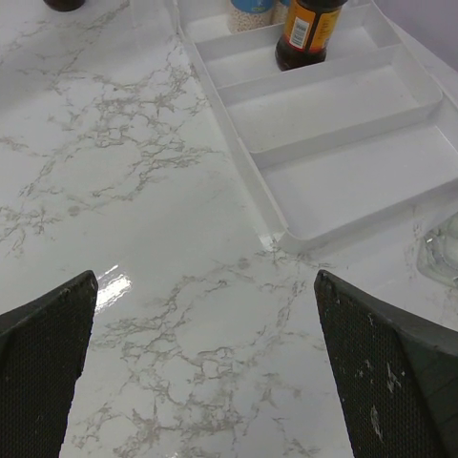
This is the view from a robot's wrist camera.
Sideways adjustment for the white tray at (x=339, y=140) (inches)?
6.2 inches right

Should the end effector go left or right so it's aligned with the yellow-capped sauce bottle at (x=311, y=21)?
right

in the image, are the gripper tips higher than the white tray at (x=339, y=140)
no

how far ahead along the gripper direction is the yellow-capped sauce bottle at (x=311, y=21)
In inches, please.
14.5 inches

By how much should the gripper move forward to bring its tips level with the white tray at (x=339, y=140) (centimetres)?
28.6 centimetres

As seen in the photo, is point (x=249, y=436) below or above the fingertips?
below

